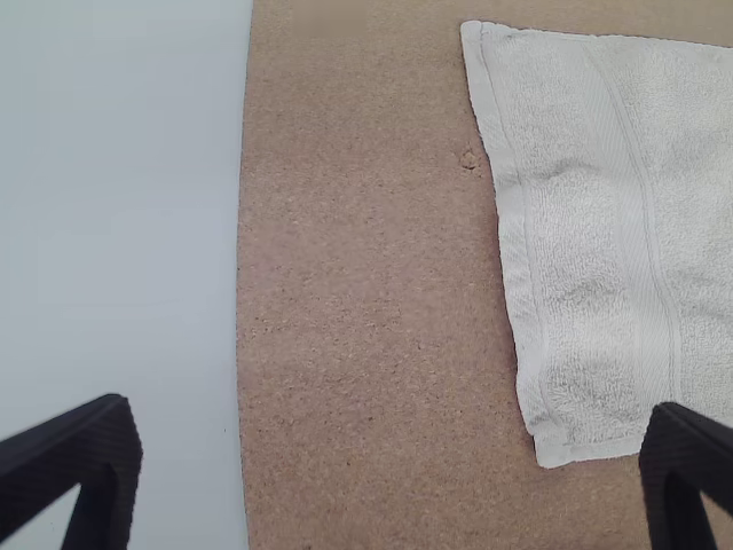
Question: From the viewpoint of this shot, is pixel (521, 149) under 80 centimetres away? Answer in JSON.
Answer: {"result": true}

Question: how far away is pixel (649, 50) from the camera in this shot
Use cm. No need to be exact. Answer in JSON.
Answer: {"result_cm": 37}

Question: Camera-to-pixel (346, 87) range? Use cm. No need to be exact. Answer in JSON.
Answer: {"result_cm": 34}

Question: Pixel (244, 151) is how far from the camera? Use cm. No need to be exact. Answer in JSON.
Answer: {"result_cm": 32}

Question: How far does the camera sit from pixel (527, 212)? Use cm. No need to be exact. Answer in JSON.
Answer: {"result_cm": 32}

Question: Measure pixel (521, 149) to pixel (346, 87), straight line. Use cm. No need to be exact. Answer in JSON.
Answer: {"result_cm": 10}

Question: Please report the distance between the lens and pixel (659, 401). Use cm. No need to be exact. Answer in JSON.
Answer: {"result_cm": 28}

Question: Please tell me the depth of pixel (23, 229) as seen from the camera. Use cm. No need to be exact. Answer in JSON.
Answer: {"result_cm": 30}

